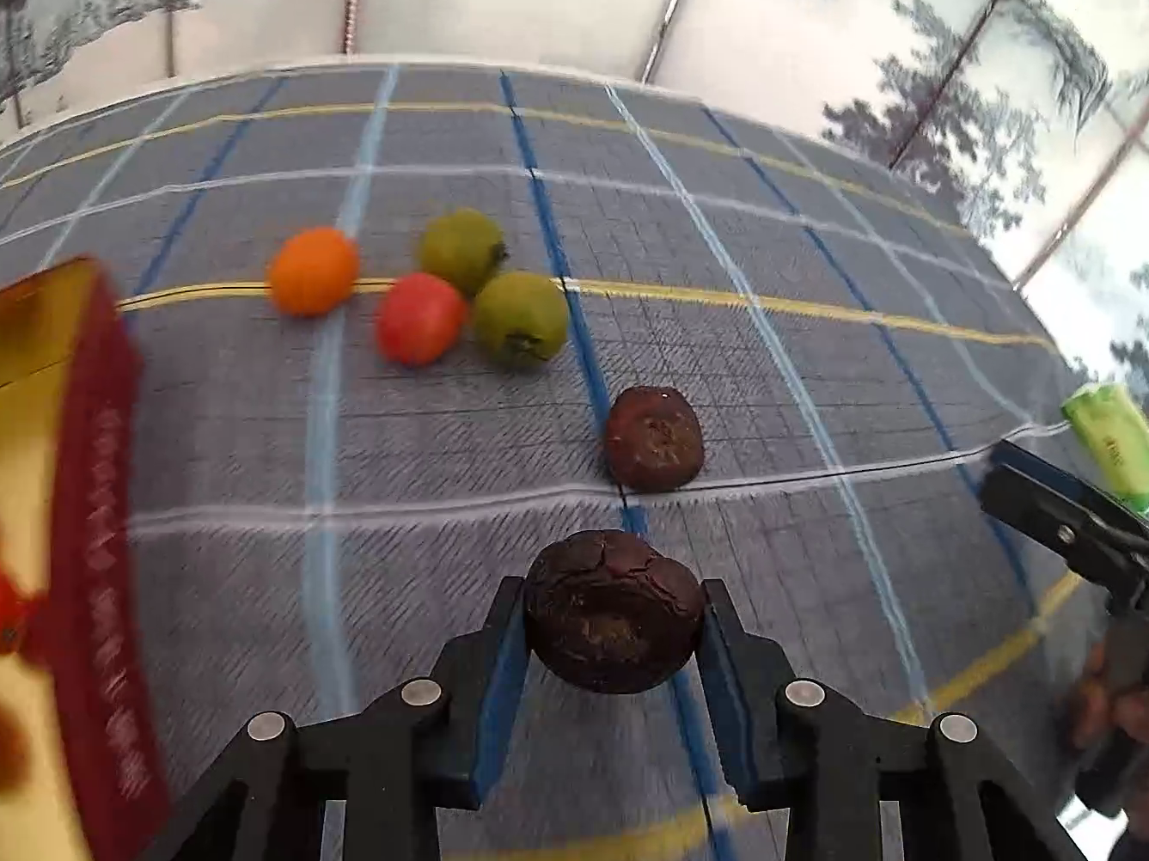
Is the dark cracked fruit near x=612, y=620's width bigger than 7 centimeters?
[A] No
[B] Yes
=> A
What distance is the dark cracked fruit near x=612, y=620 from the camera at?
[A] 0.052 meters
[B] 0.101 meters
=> B
